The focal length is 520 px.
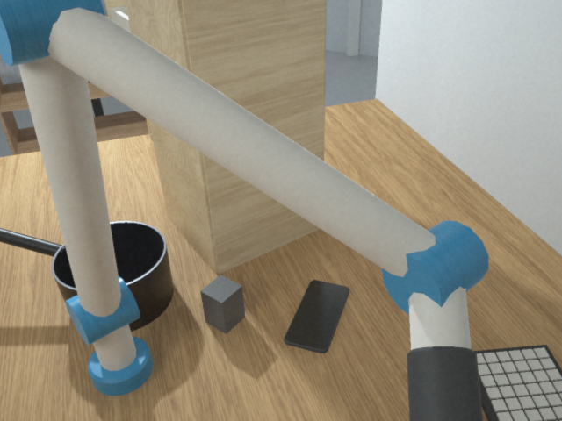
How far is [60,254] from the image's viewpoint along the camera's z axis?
846 millimetres

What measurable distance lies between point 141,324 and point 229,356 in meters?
0.15

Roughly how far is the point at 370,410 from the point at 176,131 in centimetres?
48.1

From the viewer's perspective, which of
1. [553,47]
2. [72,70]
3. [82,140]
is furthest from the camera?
[553,47]

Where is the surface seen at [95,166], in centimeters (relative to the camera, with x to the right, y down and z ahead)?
(-17.1, -4.1, 49.7)

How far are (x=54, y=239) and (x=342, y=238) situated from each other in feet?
2.53

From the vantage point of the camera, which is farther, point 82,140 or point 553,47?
point 553,47

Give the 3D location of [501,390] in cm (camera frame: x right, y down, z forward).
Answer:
(29.7, 24.3, 68.6)

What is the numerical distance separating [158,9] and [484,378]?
0.68 metres

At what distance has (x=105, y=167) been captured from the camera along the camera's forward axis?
1.25 m

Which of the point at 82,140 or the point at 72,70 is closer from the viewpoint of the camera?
the point at 72,70

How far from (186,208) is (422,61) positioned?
695mm

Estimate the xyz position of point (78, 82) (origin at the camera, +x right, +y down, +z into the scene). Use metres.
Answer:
(-0.161, -0.102, 0.428)

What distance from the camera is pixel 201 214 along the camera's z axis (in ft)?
2.89

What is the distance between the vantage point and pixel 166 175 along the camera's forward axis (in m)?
0.97

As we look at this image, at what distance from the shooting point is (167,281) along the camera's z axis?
33.48 inches

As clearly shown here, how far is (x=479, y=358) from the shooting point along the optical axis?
2.400 feet

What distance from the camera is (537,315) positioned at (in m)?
0.81

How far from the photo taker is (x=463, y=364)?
38.9 cm

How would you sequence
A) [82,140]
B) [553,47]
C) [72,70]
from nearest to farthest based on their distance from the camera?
[72,70]
[82,140]
[553,47]

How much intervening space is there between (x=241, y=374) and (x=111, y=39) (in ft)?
1.69

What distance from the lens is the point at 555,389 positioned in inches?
27.03
